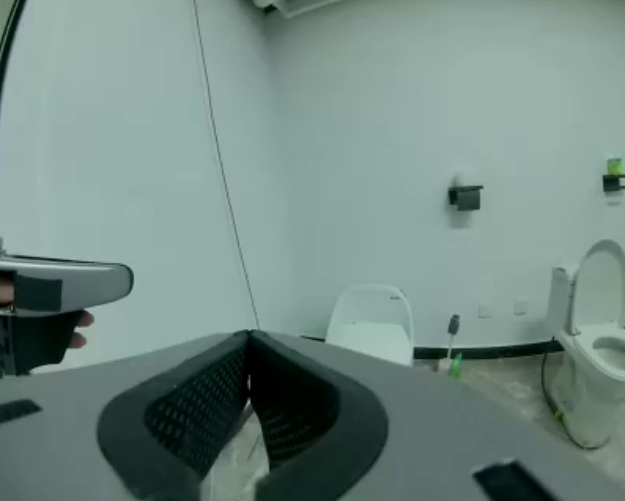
The camera is separated from the point at (314, 248) by 1.65 m.
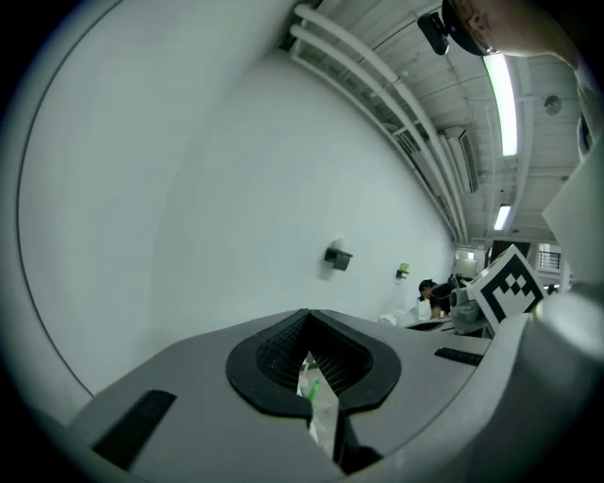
The camera is separated from the point at (390, 174) by 1.37 m.
